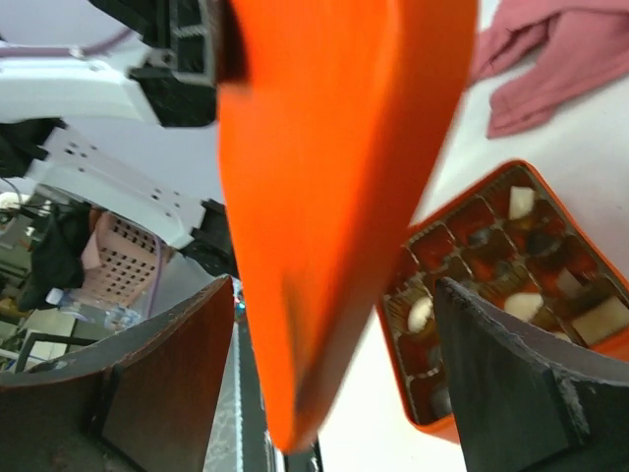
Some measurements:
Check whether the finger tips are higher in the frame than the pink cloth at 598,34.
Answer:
no
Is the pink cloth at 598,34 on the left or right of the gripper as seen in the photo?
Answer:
right
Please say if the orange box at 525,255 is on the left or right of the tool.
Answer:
right
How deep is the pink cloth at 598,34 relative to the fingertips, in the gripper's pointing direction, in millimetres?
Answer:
around 314 millimetres
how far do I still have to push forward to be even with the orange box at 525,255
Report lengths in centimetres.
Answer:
around 12.8 centimetres
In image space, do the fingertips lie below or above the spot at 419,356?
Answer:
above
